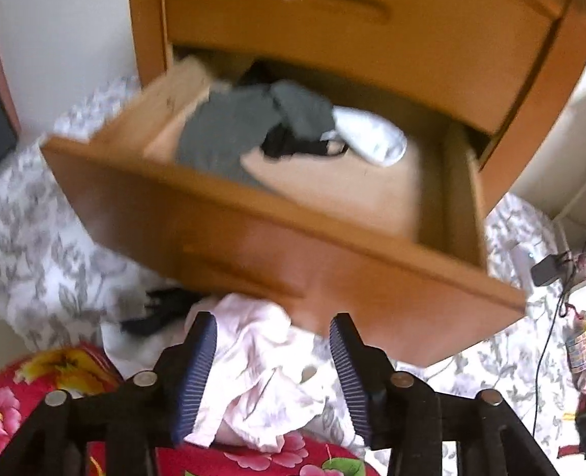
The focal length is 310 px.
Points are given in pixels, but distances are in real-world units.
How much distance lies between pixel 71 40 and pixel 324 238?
1.134 m

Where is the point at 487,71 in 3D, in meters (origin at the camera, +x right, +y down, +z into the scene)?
(0.181, -0.150, 0.216)

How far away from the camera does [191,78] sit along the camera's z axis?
0.345 metres

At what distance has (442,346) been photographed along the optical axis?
220 millimetres

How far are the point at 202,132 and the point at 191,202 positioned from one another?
0.129m

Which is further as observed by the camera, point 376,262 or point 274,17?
point 274,17

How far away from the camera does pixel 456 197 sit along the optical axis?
302mm

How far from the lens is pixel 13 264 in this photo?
0.374 meters

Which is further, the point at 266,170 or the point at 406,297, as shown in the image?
the point at 266,170

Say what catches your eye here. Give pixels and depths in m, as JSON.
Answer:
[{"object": "pink garment", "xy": [260, 368], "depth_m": 0.215}, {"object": "grey garment", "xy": [235, 129], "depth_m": 0.295}]

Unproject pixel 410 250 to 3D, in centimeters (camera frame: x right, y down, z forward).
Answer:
(6.5, 0.7, 16.4)

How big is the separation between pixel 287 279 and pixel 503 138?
25.4cm

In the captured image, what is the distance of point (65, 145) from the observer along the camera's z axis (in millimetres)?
180

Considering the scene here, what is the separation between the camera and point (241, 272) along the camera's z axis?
227mm

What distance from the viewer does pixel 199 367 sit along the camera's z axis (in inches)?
3.57

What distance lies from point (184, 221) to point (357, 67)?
21.4 centimetres

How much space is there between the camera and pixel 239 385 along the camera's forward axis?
8.37 inches

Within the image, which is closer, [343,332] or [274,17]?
[343,332]
